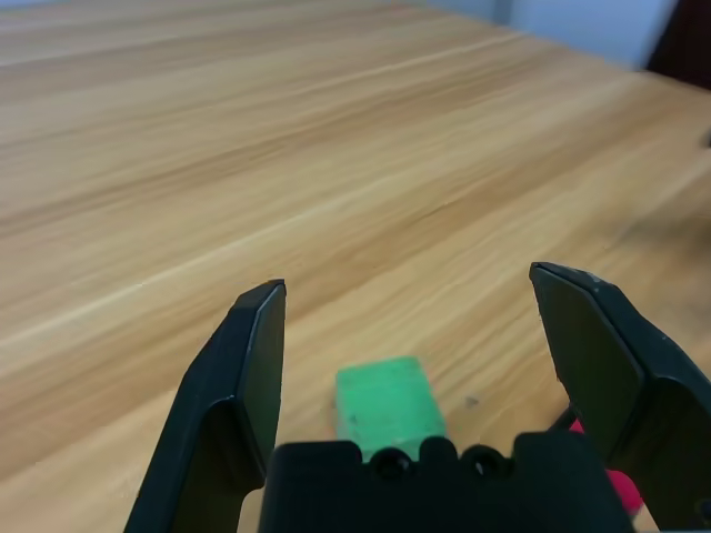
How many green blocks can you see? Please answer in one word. One
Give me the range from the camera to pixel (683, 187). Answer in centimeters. 38.3
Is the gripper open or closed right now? The gripper is open, with its fingers spread apart.
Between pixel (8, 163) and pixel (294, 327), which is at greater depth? pixel (8, 163)
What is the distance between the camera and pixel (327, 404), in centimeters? 22.7
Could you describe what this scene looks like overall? A black two-fingered gripper is held over a light wooden surface with a streaky grain. A green block sits between its fingers, and a pinkish-red object is partly hidden behind the right finger. The background is blurry, with a pale bluish area and a dark shape at the upper right.
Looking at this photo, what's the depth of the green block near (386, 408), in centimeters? 18.7
